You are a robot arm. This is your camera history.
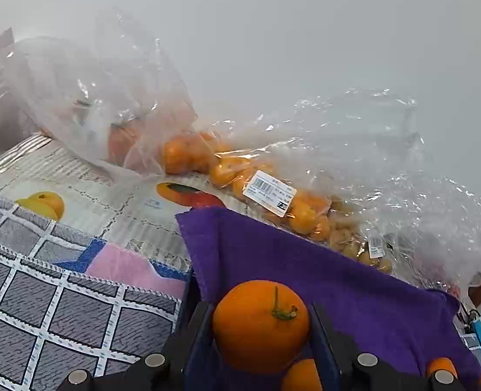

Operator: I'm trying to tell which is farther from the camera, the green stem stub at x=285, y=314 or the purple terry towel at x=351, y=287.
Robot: The farther one is the purple terry towel.
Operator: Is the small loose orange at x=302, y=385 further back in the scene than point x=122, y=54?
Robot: no
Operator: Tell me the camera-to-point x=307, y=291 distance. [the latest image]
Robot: 228 millimetres, roughly.
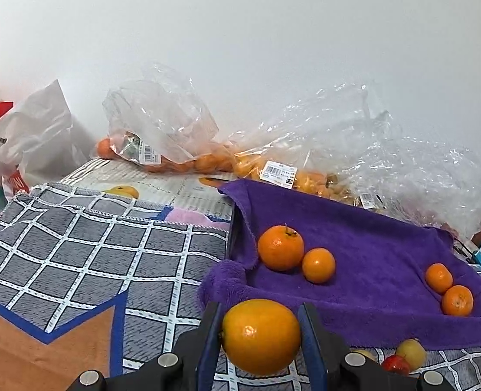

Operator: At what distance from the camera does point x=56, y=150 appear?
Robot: About 420 millimetres from the camera.
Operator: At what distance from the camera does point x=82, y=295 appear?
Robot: The camera is 167 millimetres from point x=82, y=295.
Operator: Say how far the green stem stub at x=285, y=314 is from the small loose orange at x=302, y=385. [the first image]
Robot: About 70 millimetres.
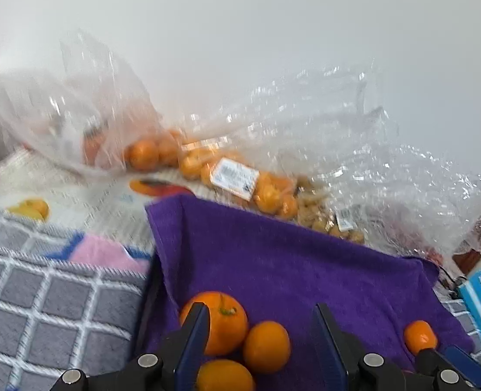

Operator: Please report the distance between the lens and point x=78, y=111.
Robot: I'd say 195 millimetres.
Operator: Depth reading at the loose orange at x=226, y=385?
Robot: Somewhere near 116 millimetres.
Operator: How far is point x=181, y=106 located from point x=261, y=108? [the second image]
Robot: Around 218 millimetres, point to point.
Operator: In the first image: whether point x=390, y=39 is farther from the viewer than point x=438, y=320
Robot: yes
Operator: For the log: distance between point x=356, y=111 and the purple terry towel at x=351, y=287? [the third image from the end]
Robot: I get 207 millimetres.
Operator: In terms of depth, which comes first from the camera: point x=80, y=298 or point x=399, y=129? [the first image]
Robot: Going with point x=80, y=298.
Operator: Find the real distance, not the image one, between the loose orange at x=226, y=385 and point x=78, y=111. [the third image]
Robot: About 237 millimetres apart.
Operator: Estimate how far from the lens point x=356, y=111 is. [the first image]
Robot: Roughly 294 millimetres from the viewpoint.
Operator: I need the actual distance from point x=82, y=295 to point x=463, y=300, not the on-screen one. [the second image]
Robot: Somewhere around 375 millimetres.
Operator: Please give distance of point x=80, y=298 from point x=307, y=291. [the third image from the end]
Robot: Somewhere around 191 millimetres.
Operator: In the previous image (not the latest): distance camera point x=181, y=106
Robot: Roughly 318 millimetres from the viewpoint.
